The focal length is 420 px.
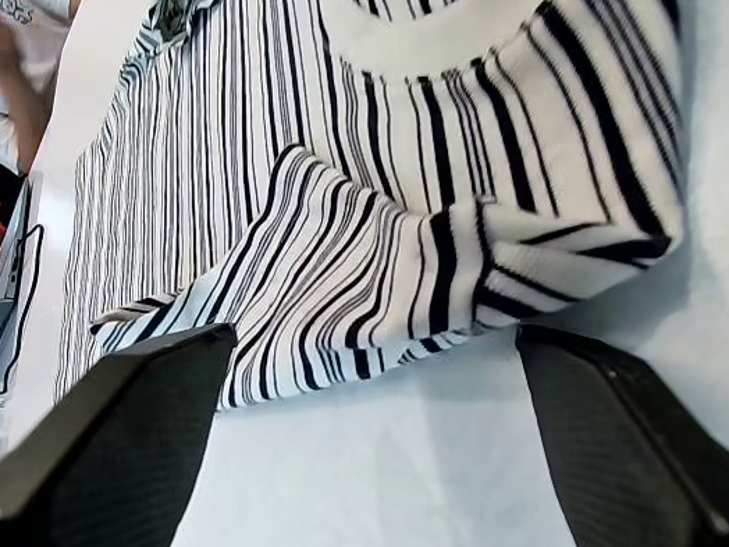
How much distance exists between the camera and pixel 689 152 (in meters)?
0.08

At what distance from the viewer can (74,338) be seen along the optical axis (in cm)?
34.1

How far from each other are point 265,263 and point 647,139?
12.7cm

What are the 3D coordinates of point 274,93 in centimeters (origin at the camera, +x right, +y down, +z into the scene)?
(-3.9, -7.8, 19.9)

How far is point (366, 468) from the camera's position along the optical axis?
119mm

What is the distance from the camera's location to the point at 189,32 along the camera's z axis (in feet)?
0.96

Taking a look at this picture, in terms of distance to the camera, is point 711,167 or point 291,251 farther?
point 291,251

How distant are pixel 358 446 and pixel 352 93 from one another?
0.12 m

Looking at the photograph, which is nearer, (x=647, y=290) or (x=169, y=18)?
(x=647, y=290)

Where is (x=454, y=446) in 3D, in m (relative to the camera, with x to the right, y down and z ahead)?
(0.023, 0.044, 0.102)

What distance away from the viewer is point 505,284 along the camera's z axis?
0.268 ft

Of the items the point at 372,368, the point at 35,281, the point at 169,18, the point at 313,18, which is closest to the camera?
the point at 372,368

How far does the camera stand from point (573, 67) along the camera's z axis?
0.10m

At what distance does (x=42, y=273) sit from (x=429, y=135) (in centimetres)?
50.8

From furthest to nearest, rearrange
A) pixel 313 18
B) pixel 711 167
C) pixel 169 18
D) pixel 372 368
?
pixel 169 18
pixel 313 18
pixel 372 368
pixel 711 167

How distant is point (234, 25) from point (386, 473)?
0.24 metres

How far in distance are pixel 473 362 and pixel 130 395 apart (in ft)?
0.24

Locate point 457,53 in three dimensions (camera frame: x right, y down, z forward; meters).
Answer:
(0.026, -0.060, 0.123)

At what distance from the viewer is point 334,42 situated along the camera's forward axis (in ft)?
0.56

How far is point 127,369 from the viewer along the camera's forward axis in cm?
6.7

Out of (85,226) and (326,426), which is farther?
(85,226)

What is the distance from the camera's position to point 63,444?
2.10 inches
